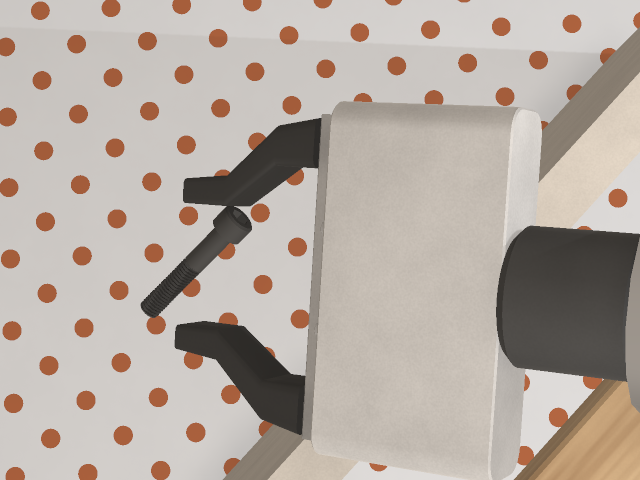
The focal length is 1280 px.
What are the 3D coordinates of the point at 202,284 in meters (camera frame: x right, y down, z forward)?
(-0.118, 0.045, 1.293)

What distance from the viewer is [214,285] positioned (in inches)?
50.90

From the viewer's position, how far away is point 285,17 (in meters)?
1.315

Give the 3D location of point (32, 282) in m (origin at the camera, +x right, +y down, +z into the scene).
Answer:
(-0.290, 0.043, 1.293)

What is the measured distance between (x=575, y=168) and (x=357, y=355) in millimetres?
120

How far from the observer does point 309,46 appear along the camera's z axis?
4.306ft

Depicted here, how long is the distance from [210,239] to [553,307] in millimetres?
134

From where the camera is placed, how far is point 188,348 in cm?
45.5

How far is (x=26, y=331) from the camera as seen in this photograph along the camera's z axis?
128.9 cm

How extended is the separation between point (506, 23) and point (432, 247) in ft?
3.107

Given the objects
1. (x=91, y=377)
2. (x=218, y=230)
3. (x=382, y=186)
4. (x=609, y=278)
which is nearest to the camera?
(x=609, y=278)

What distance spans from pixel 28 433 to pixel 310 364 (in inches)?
35.75

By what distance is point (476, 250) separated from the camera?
1.314 feet

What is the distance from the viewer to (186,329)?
0.455 metres

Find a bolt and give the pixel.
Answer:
(223, 234)

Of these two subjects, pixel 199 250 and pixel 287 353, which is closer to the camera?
pixel 199 250

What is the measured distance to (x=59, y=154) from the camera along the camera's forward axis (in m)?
1.304

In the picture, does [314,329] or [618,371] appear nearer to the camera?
[618,371]
